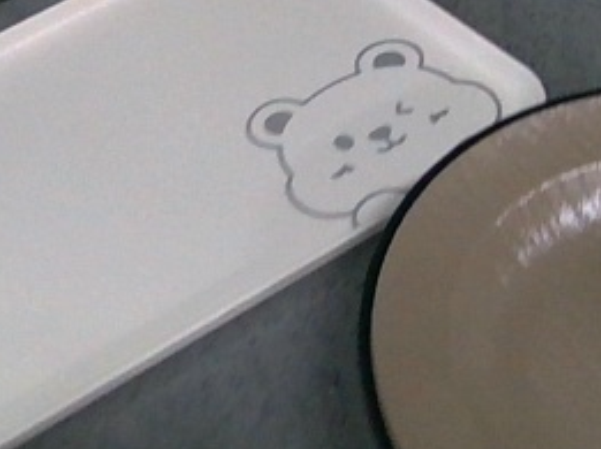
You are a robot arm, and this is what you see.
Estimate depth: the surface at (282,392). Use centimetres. Roughly 36.8 cm.
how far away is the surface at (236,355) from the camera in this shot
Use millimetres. Roughly 381 mm.
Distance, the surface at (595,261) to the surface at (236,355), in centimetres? Roughly 14.3 cm.
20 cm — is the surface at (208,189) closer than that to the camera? No.
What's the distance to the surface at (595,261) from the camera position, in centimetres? Roughly 36.5 cm.
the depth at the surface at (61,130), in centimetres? Roughly 50.0 cm.
